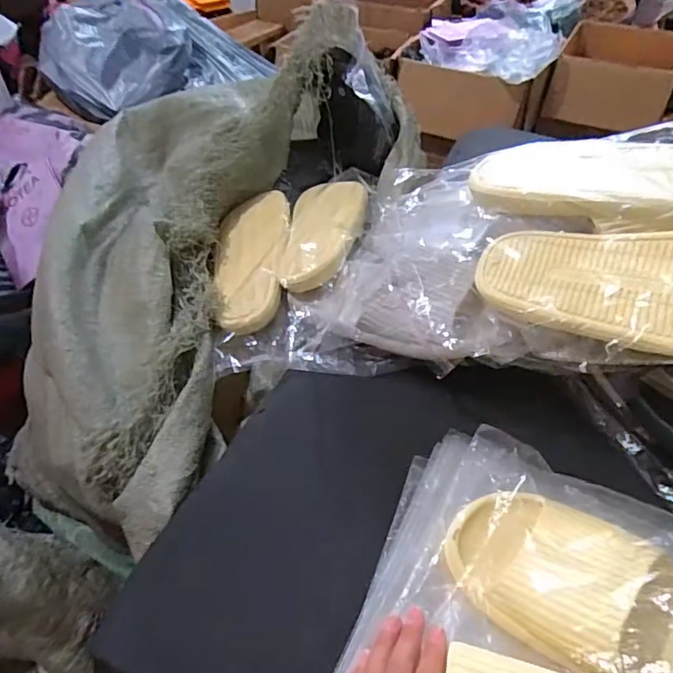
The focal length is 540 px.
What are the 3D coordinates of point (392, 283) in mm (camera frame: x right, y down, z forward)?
(56, -53, 540)

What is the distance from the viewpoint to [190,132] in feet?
2.761

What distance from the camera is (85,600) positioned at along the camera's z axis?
51.7cm

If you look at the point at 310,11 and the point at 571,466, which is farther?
the point at 310,11

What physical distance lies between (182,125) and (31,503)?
664mm

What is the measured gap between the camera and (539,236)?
18.95 inches

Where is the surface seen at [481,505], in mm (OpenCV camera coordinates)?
(112, 130, 417)

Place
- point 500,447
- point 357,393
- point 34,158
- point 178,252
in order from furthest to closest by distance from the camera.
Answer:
point 34,158, point 178,252, point 357,393, point 500,447

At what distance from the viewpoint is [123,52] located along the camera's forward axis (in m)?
1.322

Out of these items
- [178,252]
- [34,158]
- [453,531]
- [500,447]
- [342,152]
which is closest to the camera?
[453,531]

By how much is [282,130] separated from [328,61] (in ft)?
0.369

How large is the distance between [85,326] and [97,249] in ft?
0.396

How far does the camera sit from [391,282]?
1.768 ft

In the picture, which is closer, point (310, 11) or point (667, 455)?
point (667, 455)

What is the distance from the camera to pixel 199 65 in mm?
1405

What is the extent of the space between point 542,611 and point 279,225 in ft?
1.809

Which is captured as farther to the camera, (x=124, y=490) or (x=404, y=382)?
(x=404, y=382)

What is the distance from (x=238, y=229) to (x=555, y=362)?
459mm

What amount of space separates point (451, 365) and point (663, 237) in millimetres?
198

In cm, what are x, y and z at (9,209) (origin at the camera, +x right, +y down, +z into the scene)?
(-72.7, -28.3, 121.2)

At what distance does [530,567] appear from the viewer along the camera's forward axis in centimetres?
37.2

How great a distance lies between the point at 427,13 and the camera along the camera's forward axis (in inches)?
85.06

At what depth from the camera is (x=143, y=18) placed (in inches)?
53.51
